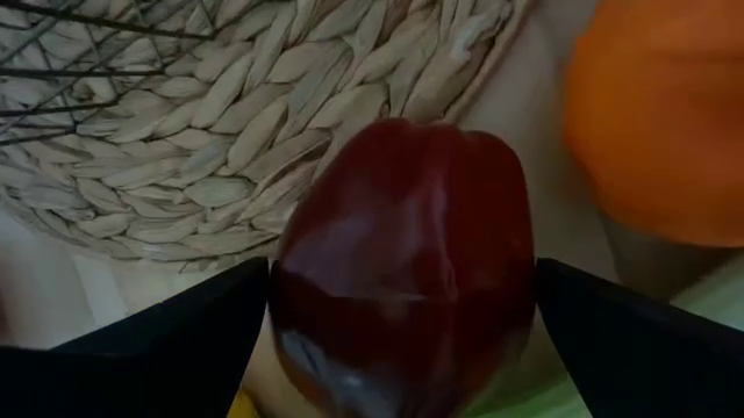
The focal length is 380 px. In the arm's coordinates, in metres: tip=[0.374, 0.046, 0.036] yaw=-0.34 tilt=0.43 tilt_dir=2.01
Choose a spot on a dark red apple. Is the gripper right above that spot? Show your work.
Dark red apple: pixel (400, 261)
Spot straight below the gripper: (409, 278)
Error right in the image ≈ 0.003 m
Error up in the image ≈ 0.010 m
Image right, in the arm's axes = (cos(yaw), sin(yaw)) = (cos(-0.34), sin(-0.34)) = (0.943, -0.333)
Image up, in the arm's axes = (-sin(yaw), cos(yaw)) = (0.333, 0.943)
Move = error right * image right + error up * image up = 0.003 * (0.943, -0.333) + 0.010 * (0.333, 0.943) = (0.006, 0.008) m
Target = tip + move = (0.374, 0.046) + (0.006, 0.008) = (0.380, 0.054) m
Distance to move = sqrt(0.006^2 + 0.008^2) = 0.010 m
Lined up (within 0.02 m)? 0.010 < 0.02, so yes
